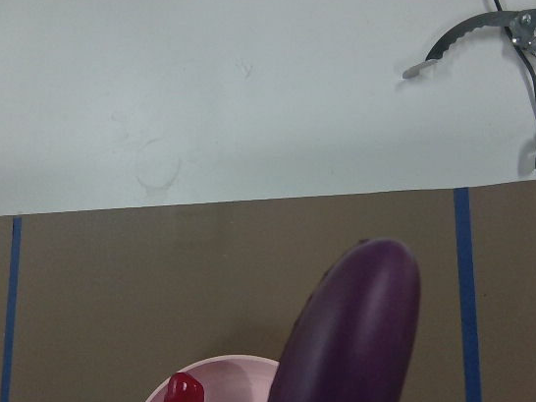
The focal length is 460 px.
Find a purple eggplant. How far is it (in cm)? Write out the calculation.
Position in the image: (336, 388)
Opposite edges: (287, 342), (404, 373)
Size in the image = √((404 − 287)² + (373 − 342)²) = 121 px
True size ≈ 3.5 cm
Distance from the camera = focal length × true size / size in the image = 460 × 3.5 / 121 = 13.3 cm
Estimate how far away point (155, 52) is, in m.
0.55
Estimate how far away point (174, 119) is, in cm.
52.5
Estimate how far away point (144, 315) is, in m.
0.39
